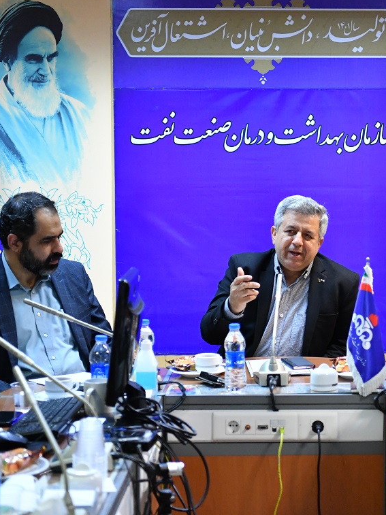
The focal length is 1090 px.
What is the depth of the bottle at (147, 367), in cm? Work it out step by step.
Opposite edges: (147, 335), (147, 396)
Real span parallel to the image plane ~ 18.0 cm
Apparent span = 396 - 335 = 61 px
Depth = focal length * real span / apparent span = 1090 * 18.0 / 61 = 321.6 cm
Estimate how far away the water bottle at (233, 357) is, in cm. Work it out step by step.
Opposite edges: (234, 322), (235, 391)
Real span parallel to the image plane ~ 21.0 cm
Apparent span = sqrt((235 - 234)**2 + (391 - 322)**2) = 69 px
Depth = focal length * real span / apparent span = 1090 * 21.0 / 69 = 331.7 cm
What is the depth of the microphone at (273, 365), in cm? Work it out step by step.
Opposite edges: (281, 273), (271, 389)
Real span parallel to the image plane ~ 37.1 cm
Apparent span = sqrt((281 - 271)**2 + (389 - 273)**2) = 116 px
Depth = focal length * real span / apparent span = 1090 * 37.1 / 116 = 348.6 cm
